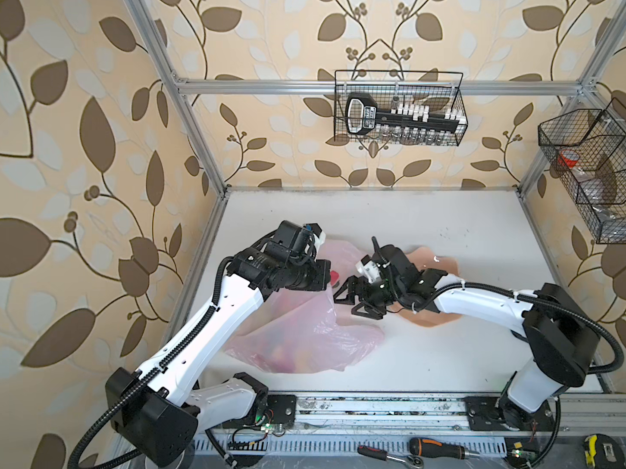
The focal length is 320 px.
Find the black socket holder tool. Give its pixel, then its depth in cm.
(363, 114), 85.2 cm
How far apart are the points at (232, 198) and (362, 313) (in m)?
0.713
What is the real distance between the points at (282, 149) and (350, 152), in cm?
24.3
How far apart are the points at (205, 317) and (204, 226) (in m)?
0.816
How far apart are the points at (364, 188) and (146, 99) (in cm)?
75.8
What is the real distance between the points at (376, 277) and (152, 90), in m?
0.788
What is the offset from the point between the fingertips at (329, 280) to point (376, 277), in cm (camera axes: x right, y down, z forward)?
11.4, -0.2, 2.2
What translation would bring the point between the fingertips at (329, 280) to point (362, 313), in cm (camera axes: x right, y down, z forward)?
8.1, 9.2, 4.1
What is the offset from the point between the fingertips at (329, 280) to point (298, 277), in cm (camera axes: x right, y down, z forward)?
-5.0, -3.1, -14.1
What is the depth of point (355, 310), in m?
0.824
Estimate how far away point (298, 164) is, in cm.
118.3
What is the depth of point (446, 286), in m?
0.582
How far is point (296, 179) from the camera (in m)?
1.235
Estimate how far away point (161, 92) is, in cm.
91.3
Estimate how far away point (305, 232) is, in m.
0.598
